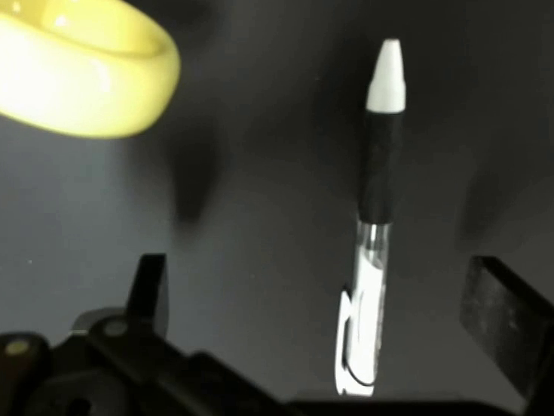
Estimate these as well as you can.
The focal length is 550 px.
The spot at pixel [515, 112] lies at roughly 17 centimeters from the camera.
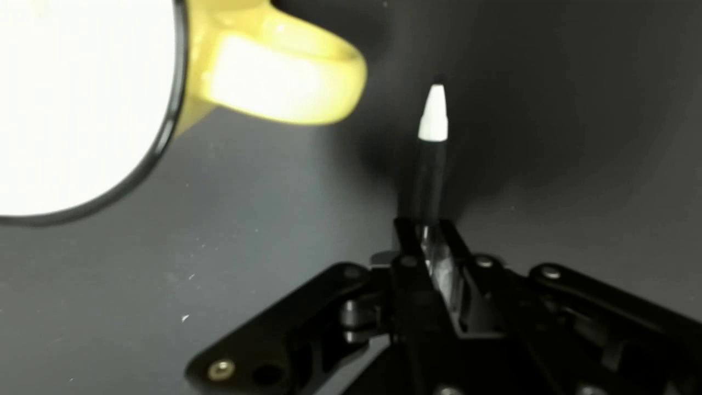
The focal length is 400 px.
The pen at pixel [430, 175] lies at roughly 15 centimeters from the camera.
